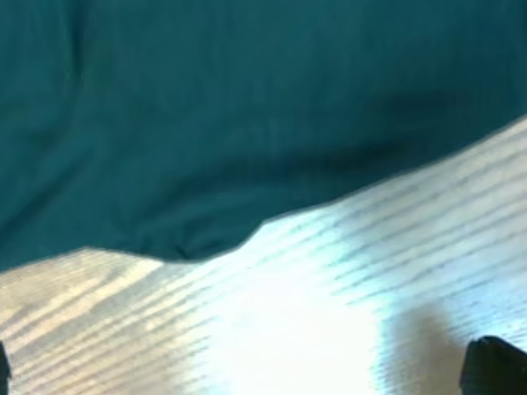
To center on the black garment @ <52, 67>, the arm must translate left.
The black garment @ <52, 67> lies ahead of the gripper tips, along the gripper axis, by 10.1 inches.
